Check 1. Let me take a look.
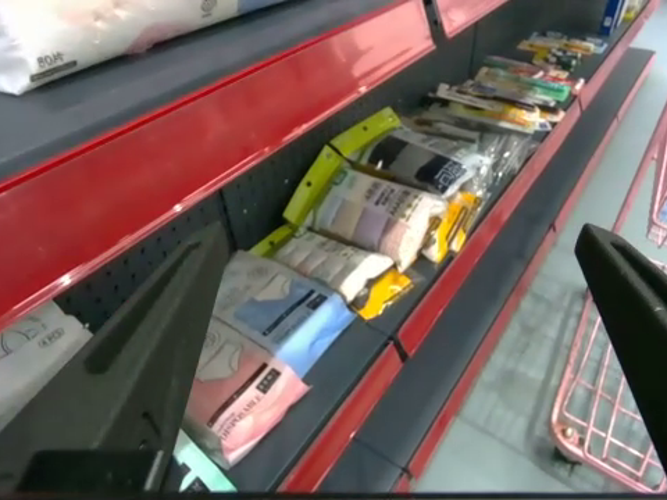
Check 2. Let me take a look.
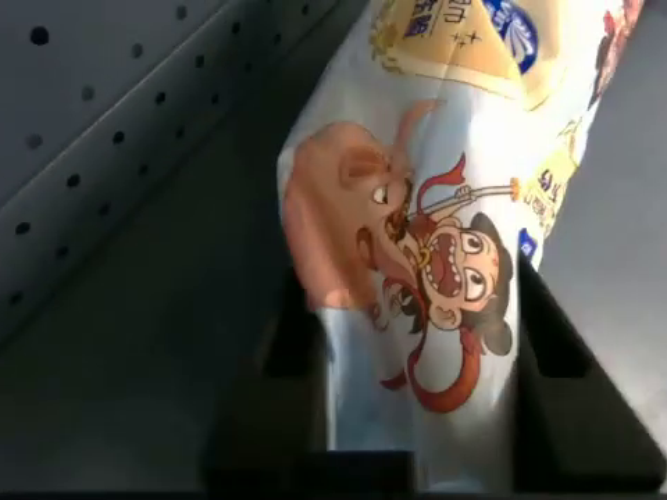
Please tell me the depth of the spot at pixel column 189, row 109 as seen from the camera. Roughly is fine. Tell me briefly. The camera is 213 millimetres from the spot at pixel column 189, row 109.
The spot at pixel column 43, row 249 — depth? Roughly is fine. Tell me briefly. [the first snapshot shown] About 174 millimetres.
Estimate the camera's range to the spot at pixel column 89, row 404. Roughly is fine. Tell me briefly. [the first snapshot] It's 78 millimetres away.
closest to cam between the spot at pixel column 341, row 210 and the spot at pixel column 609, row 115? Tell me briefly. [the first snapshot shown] The closer one is the spot at pixel column 341, row 210.
